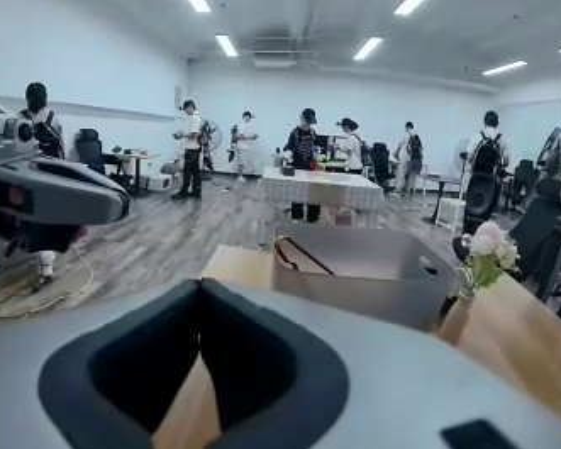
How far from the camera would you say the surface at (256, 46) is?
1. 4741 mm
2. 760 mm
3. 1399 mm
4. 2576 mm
1.
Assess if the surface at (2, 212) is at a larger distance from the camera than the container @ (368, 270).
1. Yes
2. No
2.
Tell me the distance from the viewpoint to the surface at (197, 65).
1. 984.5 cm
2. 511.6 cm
2.
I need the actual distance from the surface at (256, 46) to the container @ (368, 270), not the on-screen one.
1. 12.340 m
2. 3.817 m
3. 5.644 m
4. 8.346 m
3.
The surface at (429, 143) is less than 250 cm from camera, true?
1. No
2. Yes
1.
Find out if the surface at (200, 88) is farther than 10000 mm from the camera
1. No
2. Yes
1.
